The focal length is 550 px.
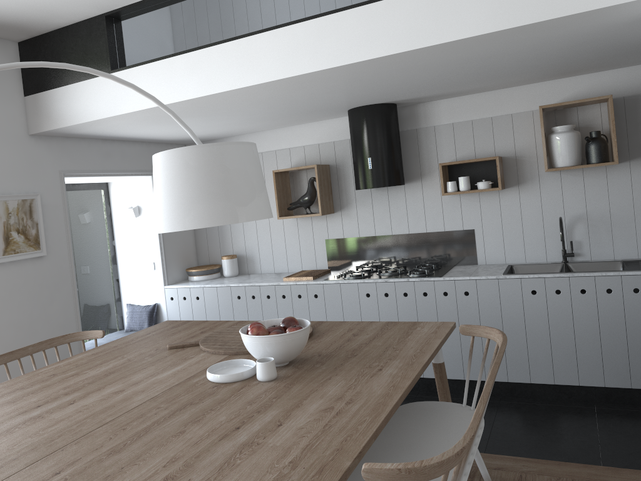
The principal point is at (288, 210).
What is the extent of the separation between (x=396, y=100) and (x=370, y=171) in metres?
0.60

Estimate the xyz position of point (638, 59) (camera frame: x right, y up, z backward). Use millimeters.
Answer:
(2379, 1031, -3763)

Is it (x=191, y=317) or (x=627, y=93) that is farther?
(x=191, y=317)

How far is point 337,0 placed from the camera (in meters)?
3.07

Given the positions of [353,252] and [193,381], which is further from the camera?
[353,252]

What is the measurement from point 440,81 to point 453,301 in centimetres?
161

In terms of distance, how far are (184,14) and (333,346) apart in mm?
2286

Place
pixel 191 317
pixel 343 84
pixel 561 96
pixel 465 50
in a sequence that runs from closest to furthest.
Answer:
pixel 465 50 < pixel 343 84 < pixel 561 96 < pixel 191 317

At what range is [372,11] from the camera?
2.90 metres

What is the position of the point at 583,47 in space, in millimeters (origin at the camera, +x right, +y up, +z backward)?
(1700, 945, -3199)

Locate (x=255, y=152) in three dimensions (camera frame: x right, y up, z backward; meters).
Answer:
(-0.13, 0.22, -2.05)

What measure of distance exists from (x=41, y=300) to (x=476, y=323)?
10.6 ft

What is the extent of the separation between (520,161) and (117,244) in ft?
12.6

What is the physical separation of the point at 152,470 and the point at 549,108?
146 inches

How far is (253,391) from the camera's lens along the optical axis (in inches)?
82.6

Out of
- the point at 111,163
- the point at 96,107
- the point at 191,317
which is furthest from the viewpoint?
the point at 191,317

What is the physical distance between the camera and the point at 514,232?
4433mm

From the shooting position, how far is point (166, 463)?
62.2 inches

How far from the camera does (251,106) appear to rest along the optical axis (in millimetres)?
3983

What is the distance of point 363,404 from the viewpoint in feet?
6.08

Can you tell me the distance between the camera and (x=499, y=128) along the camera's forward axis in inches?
174

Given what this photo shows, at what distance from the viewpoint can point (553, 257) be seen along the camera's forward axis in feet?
14.2

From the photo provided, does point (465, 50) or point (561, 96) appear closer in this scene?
point (465, 50)
